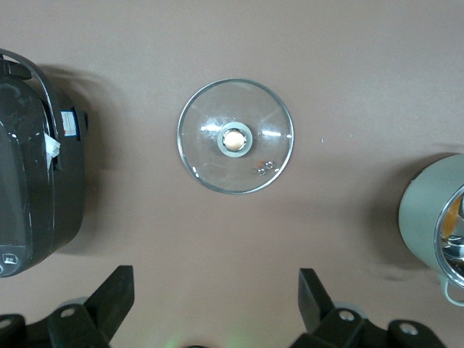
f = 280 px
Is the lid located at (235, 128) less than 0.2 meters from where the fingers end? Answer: no
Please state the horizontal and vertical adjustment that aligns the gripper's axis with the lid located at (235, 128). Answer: 0.013 meters to the right; 0.122 meters up
